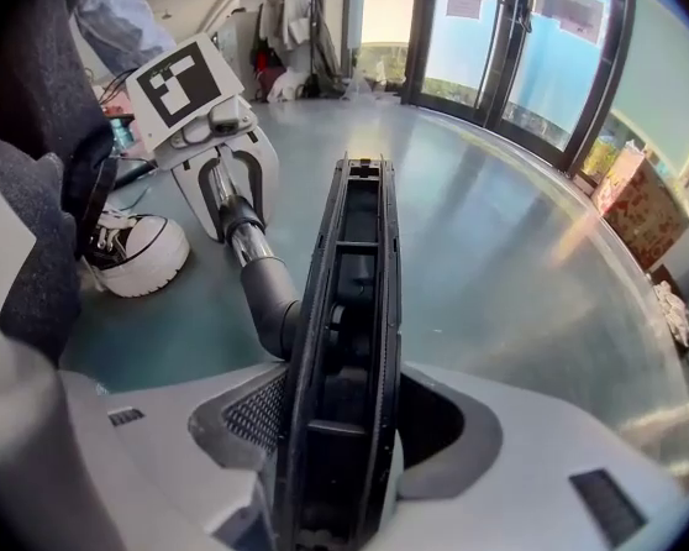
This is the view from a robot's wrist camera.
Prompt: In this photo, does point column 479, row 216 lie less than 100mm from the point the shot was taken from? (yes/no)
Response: no

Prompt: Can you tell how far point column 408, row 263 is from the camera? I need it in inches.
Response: It's about 7.8in away.

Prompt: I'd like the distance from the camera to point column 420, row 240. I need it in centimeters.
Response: Roughly 22.2cm.

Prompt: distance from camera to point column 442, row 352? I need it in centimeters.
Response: It's 14.4cm away.

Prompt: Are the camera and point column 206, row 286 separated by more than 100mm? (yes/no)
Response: yes

